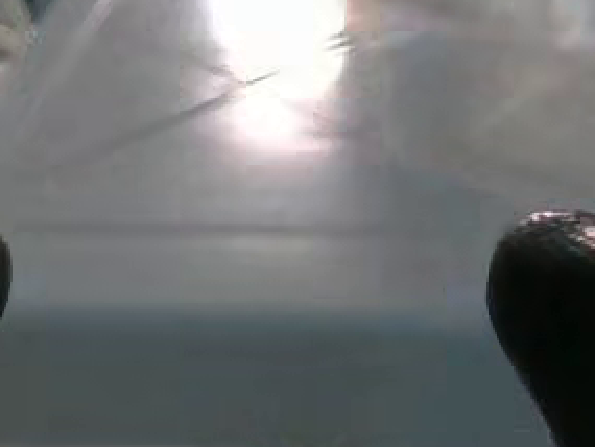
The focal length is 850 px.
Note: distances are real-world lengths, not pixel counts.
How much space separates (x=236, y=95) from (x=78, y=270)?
0.115 metres

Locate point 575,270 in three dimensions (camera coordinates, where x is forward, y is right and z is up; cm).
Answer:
(9.0, 2.8, -0.5)

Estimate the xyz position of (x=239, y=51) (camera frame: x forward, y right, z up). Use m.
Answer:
(0.336, -0.024, 0.068)

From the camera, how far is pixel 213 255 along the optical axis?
0.676ft

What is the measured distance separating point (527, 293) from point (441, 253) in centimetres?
11.0

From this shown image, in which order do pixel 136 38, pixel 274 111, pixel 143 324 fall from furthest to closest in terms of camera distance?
pixel 136 38, pixel 274 111, pixel 143 324

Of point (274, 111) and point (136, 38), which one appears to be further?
point (136, 38)

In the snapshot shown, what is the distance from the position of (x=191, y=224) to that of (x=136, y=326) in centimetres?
3.9

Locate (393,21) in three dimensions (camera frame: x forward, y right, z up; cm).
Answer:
(36.2, 3.9, 8.5)

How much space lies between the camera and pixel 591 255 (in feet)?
0.292

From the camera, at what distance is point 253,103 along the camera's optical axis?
28.9 cm

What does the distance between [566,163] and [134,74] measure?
158mm

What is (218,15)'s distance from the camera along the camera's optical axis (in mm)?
382

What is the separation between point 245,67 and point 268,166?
8.3 cm

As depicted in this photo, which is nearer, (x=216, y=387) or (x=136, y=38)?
(x=216, y=387)

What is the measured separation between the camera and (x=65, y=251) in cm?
20.6

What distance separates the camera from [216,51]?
33.7cm

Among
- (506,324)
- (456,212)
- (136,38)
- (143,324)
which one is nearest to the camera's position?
(506,324)

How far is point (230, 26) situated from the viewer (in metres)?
0.365

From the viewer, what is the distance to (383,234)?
0.215 metres

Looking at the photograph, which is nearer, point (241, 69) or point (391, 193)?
point (391, 193)

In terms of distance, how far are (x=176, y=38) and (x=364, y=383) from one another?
0.681ft

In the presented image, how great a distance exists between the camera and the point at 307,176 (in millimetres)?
241
